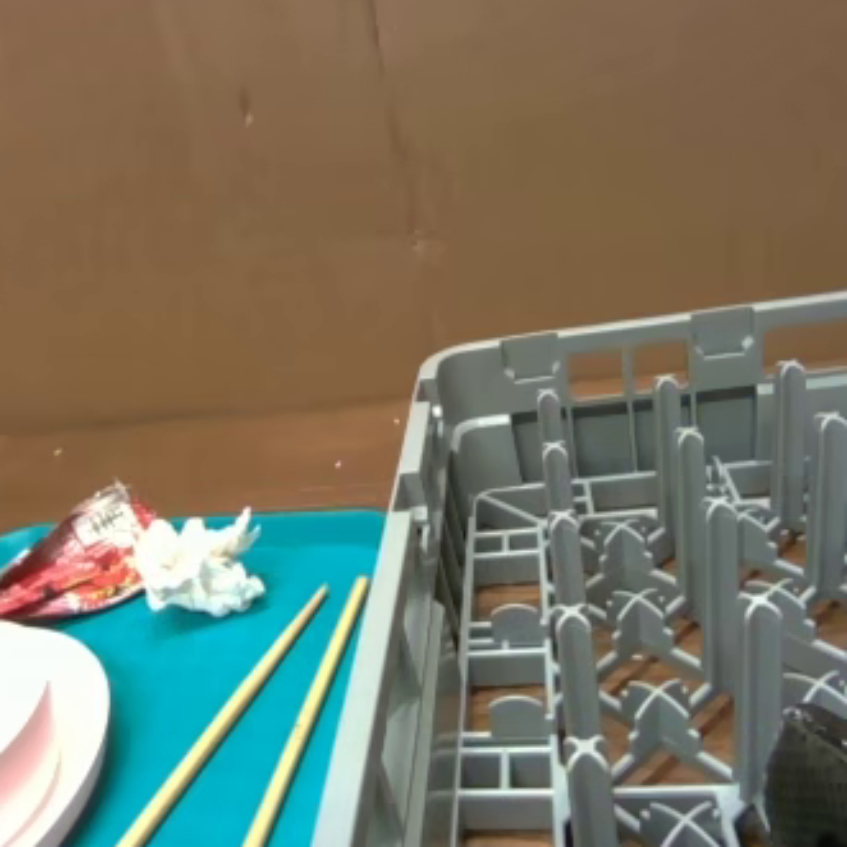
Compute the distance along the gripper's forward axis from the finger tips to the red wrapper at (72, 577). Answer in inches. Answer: 12.4 in
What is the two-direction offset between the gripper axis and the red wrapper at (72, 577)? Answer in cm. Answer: 16.7 cm to the left; 18.9 cm down
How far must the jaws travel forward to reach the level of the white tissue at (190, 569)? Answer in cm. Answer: 27.7 cm
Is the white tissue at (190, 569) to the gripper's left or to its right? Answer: Left
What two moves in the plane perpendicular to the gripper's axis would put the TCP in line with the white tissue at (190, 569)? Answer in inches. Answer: 3.6 in to the left; 6.2 in down
